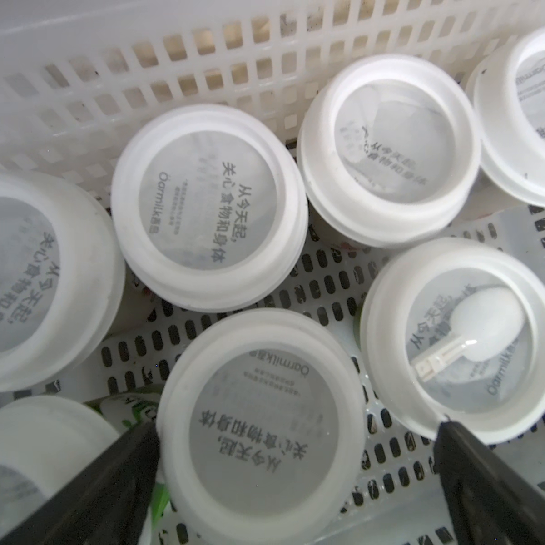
how far do I still have to push forward to be even with the white slotted basket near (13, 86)
Tell me briefly.
Answer: Looks like 2.0 inches.
Looking down the gripper's axis, how far ahead of the tips is the small white spoon near (488, 316)? Tell me briefly.
Answer: About 1.2 inches.
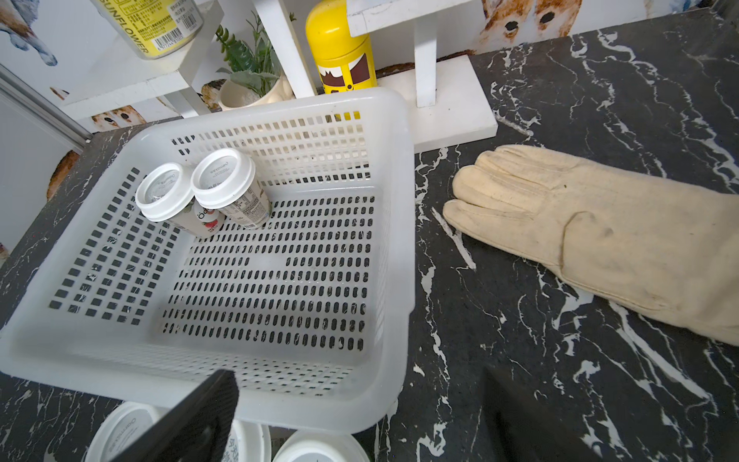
how far do I still have to push forward to be even with the yogurt lid near (165, 195)
Tell me briefly.
Answer: Looks like 8.1 inches.
Looking down the gripper's axis, how far ahead of the tips is the basket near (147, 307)? Tell me briefly.
Answer: About 7.0 inches.
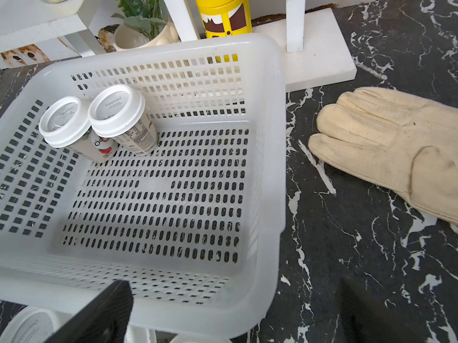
how far do I still have to push forward to be even with the yogurt lid near (64, 123)
Tell me briefly.
Answer: Looks like 8.7 inches.
Looking down the gripper's axis, how far ahead of the tips is the yogurt cup near (117, 113)? Tell me briefly.
Answer: About 7.7 inches.
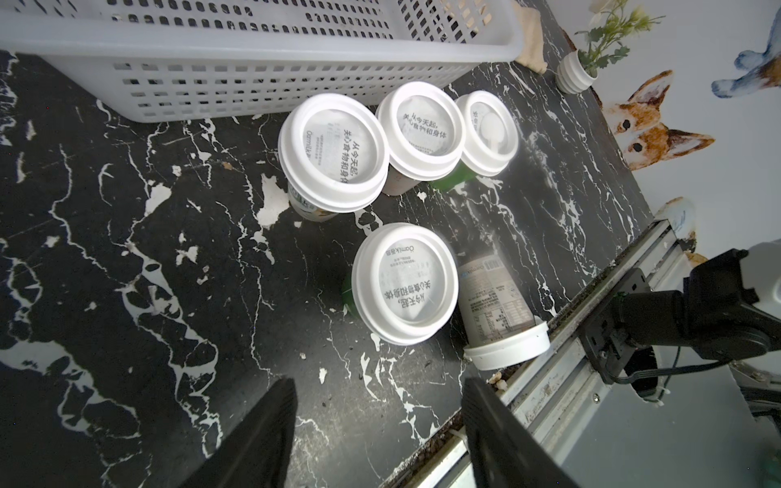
how far do I still have to push forward to be even with the yogurt lid near (419, 116)
Tell me briefly.
Answer: Looks like 6.7 inches.
Looking down the gripper's axis, how far ahead of the tips is the cup lid near (405, 278)? Tell me briefly.
Answer: About 3.2 inches.
